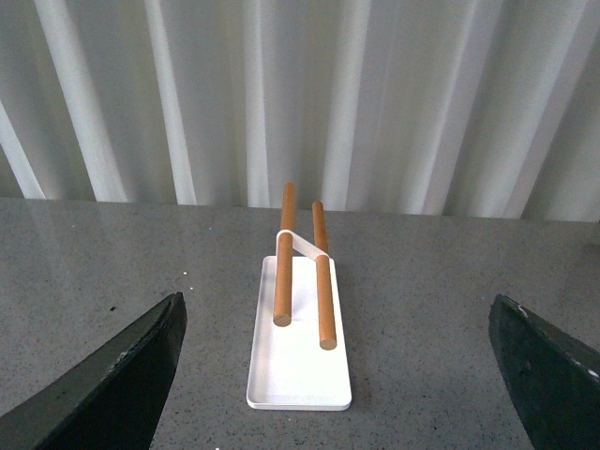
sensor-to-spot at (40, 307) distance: 48.0 cm
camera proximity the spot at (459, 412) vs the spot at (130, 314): The spot at (459, 412)
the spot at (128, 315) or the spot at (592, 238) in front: The spot at (128, 315)
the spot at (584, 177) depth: 69.6 cm
